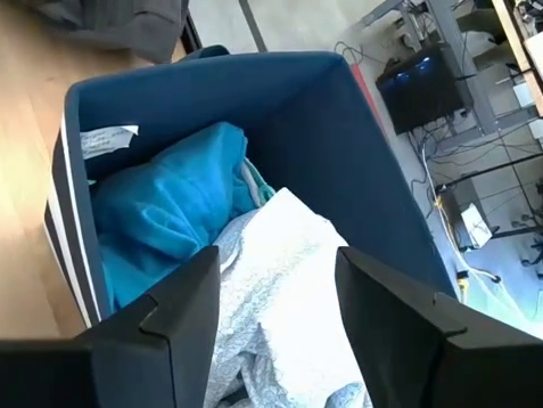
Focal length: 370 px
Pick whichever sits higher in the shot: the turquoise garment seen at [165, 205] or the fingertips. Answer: The turquoise garment seen at [165, 205] is higher in the shot.
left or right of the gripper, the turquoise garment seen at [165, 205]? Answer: Left.
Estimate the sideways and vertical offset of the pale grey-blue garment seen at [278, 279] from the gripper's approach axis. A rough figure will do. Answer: The alignment correction needed for the pale grey-blue garment seen at [278, 279] in gripper coordinates is 0.01 m right and 0.07 m down.
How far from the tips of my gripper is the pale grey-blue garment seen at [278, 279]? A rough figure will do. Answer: About 0.13 m from the pale grey-blue garment seen at [278, 279].
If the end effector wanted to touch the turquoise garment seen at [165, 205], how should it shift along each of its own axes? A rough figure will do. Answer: In the end effector's own frame, reaching the turquoise garment seen at [165, 205] takes a move of 0.07 m left, 0.04 m down and 0.16 m forward.
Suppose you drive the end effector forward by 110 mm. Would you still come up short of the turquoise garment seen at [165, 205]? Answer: yes
